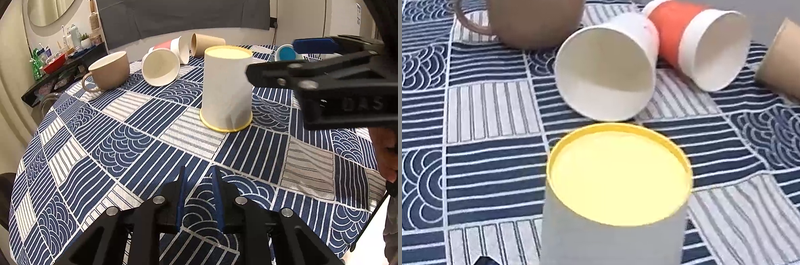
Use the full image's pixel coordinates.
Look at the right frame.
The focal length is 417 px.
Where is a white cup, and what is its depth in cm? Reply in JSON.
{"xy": [608, 66], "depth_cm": 30.6}
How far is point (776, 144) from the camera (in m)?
0.324
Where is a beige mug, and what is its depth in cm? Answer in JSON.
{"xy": [534, 2], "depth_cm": 33.1}
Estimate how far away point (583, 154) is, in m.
0.153
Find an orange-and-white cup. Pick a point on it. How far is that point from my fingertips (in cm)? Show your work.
Where the fingertips would meet: pixel (660, 261), depth ≈ 12.9 cm
Orange-and-white cup: pixel (703, 39), depth ≈ 32.8 cm
Ahead = object depth - fingertip depth = 32.8 - 12.9 = 19.9 cm
Right of the fingertips ≈ 3.6 cm
Down from the fingertips ≈ -12.3 cm
Distance = √(ahead² + right² + down²) = √(19.9² + 3.6² + (-12.3)²) = 23.7 cm
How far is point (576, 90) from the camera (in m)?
0.313
